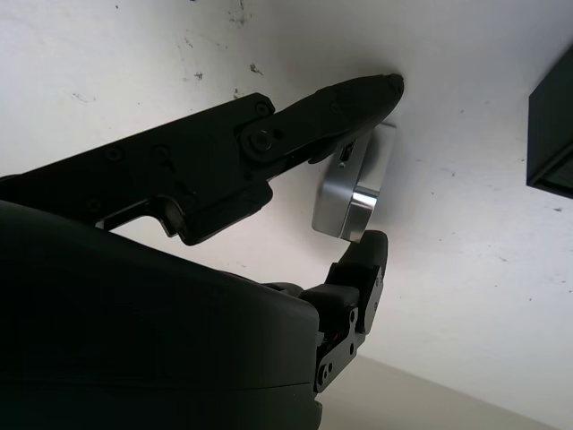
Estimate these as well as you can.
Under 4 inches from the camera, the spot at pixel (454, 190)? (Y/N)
N.
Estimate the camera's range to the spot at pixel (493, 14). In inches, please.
3.8 inches.
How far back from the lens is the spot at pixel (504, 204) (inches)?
6.3 inches.
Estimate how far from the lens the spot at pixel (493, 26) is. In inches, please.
3.9 inches.
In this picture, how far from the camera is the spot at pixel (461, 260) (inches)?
8.5 inches.
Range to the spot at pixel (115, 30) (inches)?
6.2 inches.
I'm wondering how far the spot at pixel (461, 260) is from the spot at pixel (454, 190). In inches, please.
2.8 inches.
